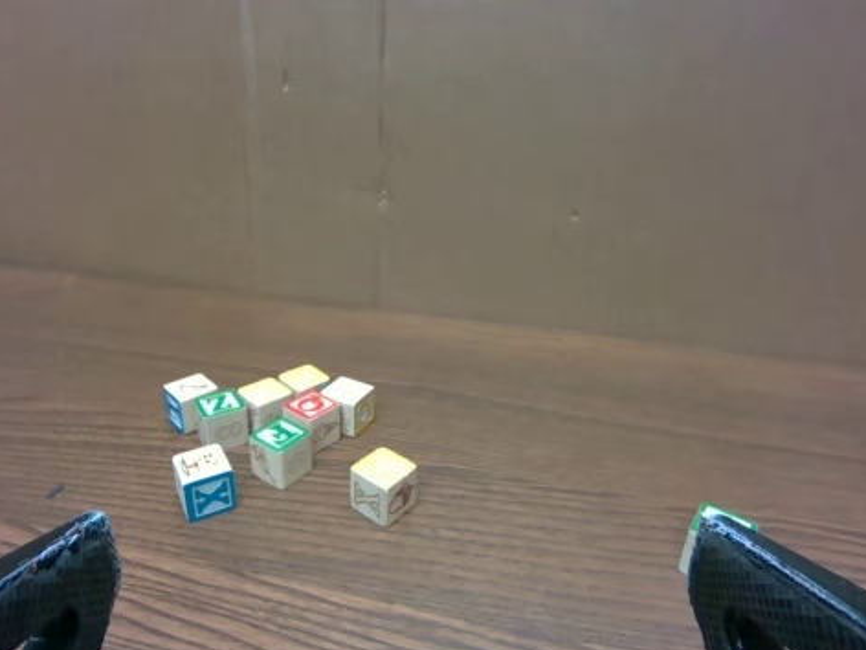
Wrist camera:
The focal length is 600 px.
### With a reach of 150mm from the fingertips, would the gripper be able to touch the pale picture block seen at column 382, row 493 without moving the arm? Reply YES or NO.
NO.

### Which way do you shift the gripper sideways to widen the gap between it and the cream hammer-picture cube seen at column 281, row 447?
right

